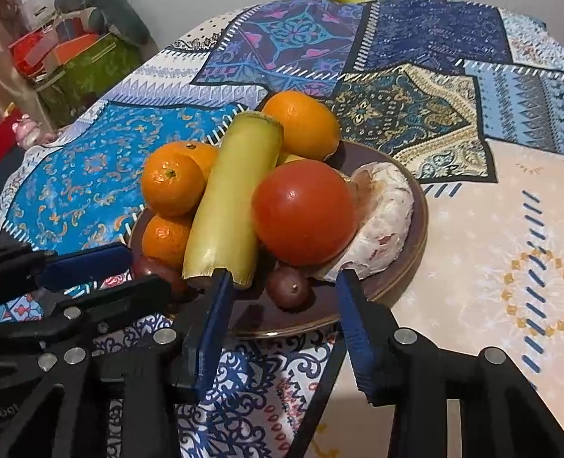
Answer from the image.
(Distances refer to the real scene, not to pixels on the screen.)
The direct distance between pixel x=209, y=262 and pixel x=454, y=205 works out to 14.9 cm.
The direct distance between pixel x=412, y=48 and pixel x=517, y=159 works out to 21.0 cm.
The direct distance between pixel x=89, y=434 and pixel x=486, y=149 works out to 27.3 cm.
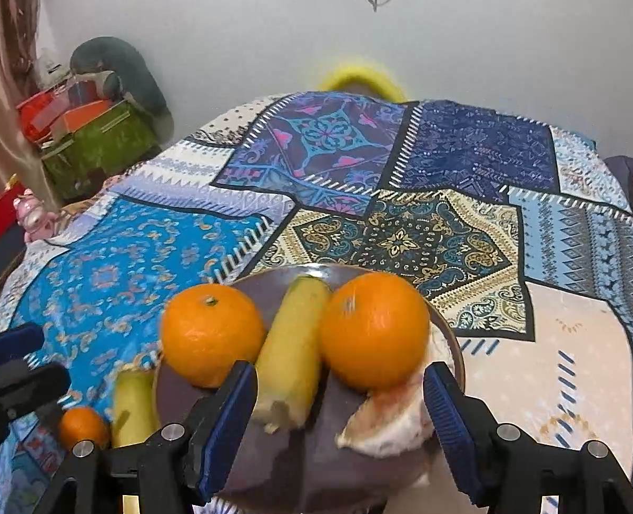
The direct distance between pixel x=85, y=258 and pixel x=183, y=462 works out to 30.9 cm.
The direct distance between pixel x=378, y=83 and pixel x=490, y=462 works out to 122.8 cm.
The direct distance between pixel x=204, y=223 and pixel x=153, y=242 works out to 6.0 cm.
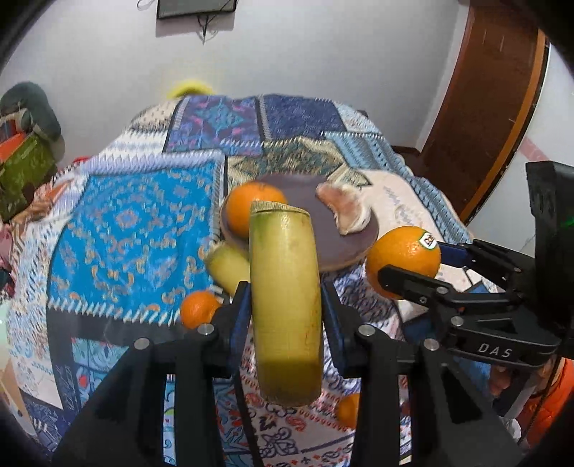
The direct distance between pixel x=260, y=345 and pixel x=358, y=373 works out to 5.0 cm.
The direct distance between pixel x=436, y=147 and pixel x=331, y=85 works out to 123.0 cm.
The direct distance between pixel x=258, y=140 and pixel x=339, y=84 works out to 117.5 cm.
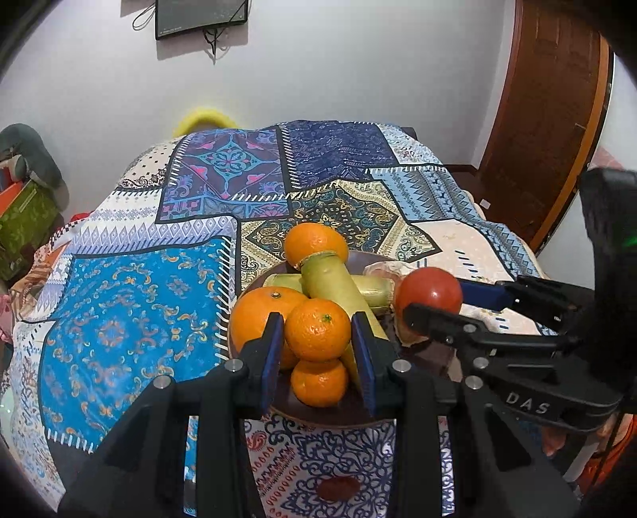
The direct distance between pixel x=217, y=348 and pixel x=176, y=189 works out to 25.3 cm.
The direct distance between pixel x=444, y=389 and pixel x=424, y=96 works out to 166.6 cm.
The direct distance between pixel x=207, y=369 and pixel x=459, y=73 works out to 192.5 cm.
